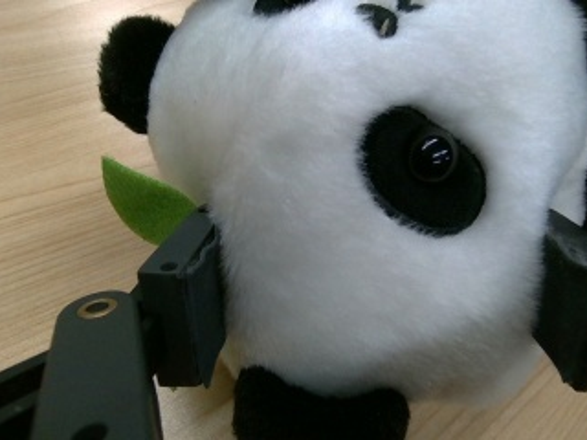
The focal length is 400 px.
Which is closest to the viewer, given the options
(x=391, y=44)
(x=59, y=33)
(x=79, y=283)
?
(x=391, y=44)

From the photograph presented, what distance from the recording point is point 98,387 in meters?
0.054

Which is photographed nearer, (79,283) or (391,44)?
(391,44)

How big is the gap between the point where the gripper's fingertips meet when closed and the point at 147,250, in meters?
0.086

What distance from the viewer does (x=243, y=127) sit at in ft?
0.266

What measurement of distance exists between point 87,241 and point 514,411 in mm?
167

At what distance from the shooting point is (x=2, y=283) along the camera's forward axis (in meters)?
0.141

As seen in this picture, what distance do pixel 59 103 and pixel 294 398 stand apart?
0.593ft

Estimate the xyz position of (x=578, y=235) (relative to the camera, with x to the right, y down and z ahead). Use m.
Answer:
(0.053, 0.003, 0.069)

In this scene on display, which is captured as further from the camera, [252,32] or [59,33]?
[59,33]

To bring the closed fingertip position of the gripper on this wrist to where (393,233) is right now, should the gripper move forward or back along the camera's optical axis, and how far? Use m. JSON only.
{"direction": "back", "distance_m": 0.036}

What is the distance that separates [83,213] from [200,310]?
110 millimetres

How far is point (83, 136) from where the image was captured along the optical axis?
183 millimetres

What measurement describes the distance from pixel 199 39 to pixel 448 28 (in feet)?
0.188

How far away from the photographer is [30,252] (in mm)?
149

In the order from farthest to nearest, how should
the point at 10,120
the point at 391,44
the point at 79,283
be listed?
the point at 10,120, the point at 79,283, the point at 391,44

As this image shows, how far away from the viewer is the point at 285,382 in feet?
0.249

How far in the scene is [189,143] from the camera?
98mm

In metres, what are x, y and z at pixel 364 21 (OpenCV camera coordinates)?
(0.013, -0.036, 0.071)

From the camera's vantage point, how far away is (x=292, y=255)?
77 mm

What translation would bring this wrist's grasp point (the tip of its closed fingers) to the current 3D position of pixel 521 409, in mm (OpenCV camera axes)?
(62, 66, 24)

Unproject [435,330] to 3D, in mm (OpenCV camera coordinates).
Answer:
(28, 21, 75)

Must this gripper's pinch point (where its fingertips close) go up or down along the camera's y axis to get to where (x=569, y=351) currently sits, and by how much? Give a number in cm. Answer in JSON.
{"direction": "down", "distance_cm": 2.1}

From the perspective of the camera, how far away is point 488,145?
0.071 m

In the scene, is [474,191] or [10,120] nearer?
[474,191]

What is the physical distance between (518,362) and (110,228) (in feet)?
0.469

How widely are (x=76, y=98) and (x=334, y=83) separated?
16.9cm
